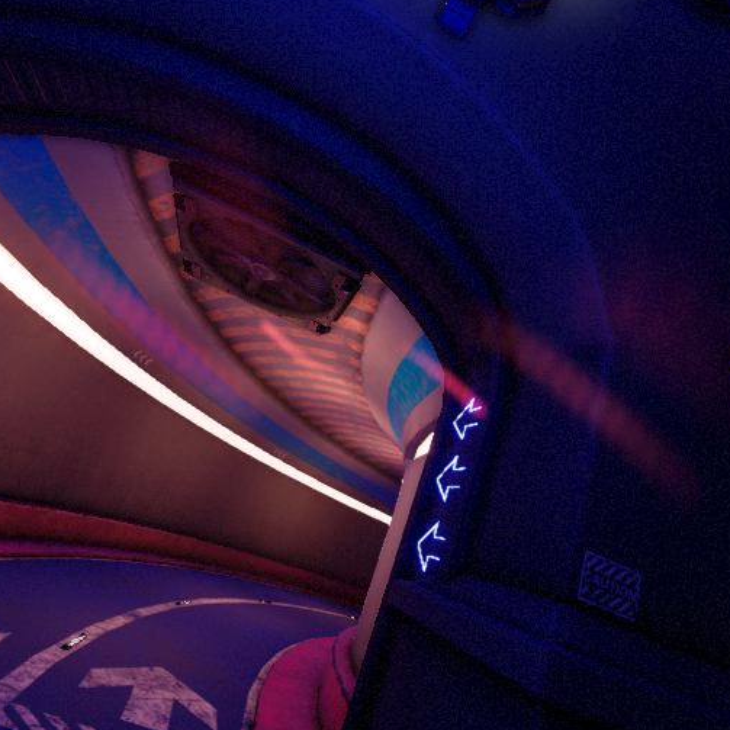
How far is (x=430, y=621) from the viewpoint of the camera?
23.3 ft

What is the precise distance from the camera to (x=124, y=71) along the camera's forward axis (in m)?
9.01

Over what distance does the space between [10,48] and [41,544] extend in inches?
702

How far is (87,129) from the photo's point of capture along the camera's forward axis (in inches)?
413

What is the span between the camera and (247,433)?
108 feet

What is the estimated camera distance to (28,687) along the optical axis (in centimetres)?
861

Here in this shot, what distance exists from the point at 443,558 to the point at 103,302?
1652cm

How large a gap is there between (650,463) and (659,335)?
2.10m

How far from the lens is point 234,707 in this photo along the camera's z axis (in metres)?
11.3

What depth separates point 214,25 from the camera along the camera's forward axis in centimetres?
870

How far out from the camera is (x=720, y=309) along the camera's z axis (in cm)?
807

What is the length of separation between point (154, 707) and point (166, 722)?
1.85 feet

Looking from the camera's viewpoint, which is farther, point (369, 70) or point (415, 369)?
point (415, 369)

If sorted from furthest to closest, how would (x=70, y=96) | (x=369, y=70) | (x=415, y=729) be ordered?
(x=70, y=96), (x=369, y=70), (x=415, y=729)

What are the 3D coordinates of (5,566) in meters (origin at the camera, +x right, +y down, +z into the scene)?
(-11.54, 6.45, 14.72)

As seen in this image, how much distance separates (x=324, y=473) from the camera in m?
40.6

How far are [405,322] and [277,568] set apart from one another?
30289mm

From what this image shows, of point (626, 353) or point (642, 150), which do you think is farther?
point (642, 150)

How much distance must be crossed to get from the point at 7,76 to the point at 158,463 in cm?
2140

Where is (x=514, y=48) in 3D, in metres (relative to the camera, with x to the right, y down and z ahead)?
(2.66, -5.65, 8.28)

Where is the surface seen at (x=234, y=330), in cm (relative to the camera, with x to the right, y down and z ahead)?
(-658, -176, 2318)

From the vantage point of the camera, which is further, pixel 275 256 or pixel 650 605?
pixel 275 256

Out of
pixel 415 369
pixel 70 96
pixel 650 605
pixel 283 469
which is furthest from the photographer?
pixel 283 469
